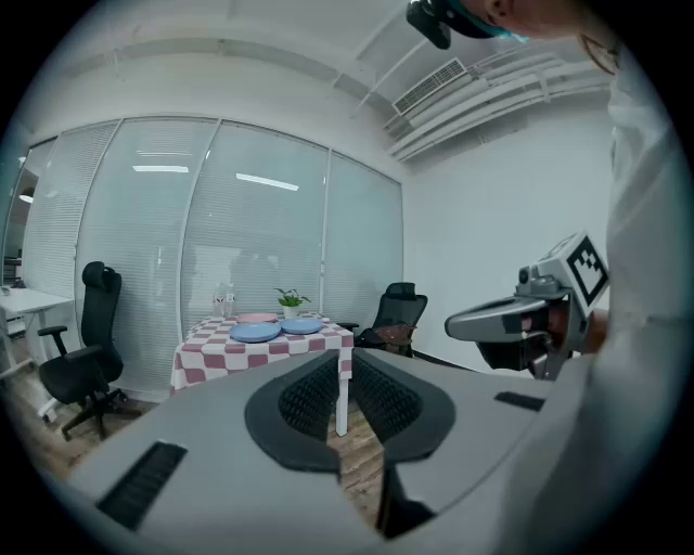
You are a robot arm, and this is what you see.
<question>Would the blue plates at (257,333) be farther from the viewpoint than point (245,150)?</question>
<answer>no</answer>
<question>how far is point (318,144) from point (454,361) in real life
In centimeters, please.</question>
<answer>around 270 cm</answer>
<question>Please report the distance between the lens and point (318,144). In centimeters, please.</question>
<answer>around 136 cm</answer>
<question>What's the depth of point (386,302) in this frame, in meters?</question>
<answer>around 1.67 m</answer>
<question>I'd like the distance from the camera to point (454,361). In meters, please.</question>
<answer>around 1.48 m</answer>
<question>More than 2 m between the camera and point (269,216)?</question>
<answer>no</answer>
